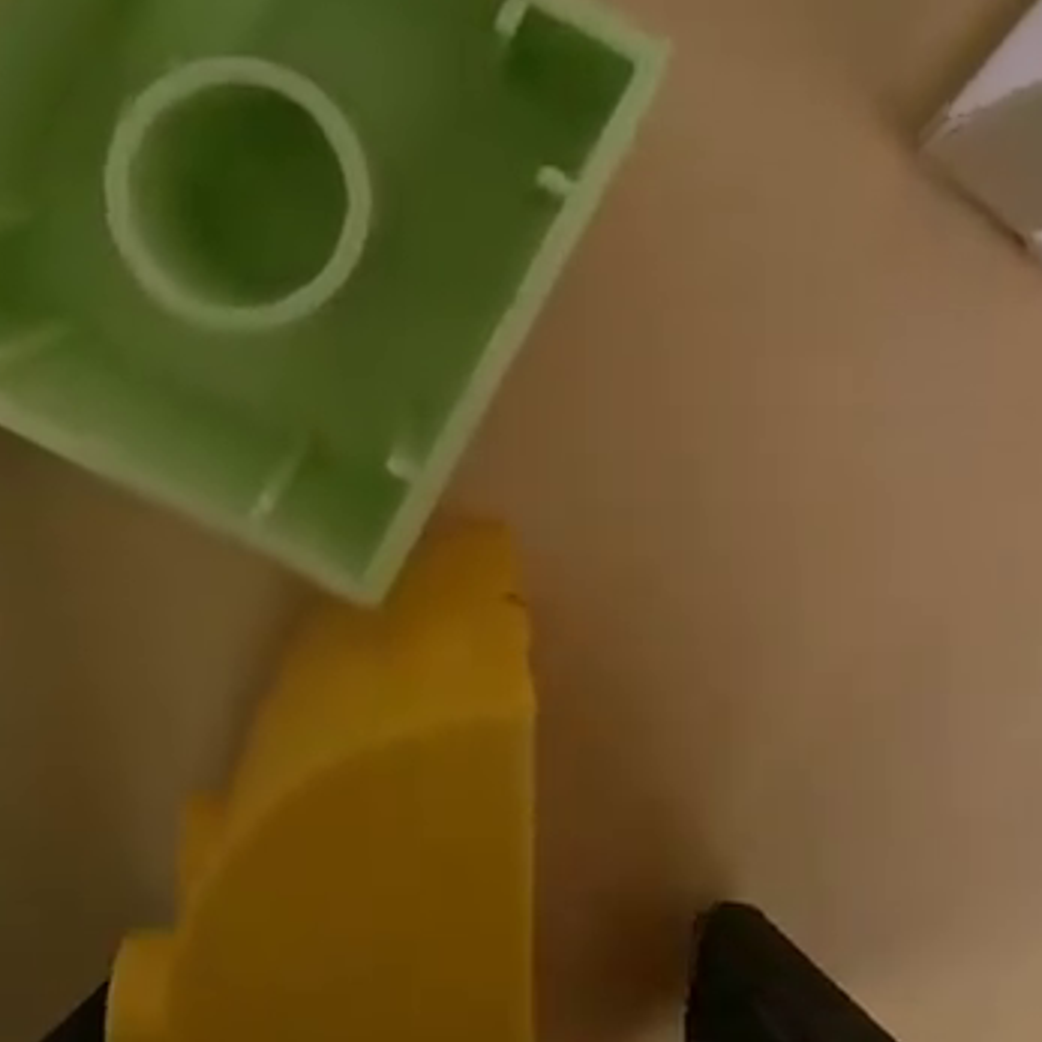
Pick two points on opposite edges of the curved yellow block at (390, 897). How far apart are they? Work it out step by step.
Actual size: about 1.8 cm
Endpoints: (187, 897), (530, 897)
Size in pixels = 530 - 187 = 343 px
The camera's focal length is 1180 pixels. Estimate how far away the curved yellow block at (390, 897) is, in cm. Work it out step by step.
Distance = focal length * actual size / size in pixels = 1180 * 1.8 / 343 = 6.2 cm
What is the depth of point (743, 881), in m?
0.094
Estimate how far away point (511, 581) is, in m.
0.077
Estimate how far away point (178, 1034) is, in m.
0.063
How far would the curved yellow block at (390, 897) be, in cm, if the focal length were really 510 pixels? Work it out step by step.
Distance = focal length * actual size / size in pixels = 510 * 1.8 / 343 = 2.7 cm
